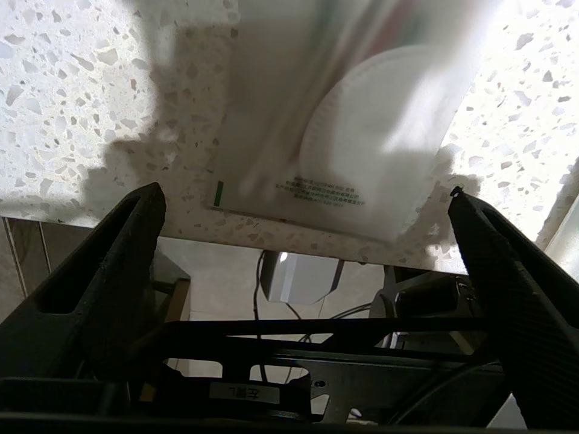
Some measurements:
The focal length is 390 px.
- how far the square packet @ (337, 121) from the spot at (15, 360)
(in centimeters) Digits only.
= 9.9
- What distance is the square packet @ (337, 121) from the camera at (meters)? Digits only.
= 0.121
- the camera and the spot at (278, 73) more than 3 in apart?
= Yep.
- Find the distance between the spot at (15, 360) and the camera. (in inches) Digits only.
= 2.5
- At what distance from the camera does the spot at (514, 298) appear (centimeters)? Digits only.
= 9.1
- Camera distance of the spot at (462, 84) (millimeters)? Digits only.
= 117
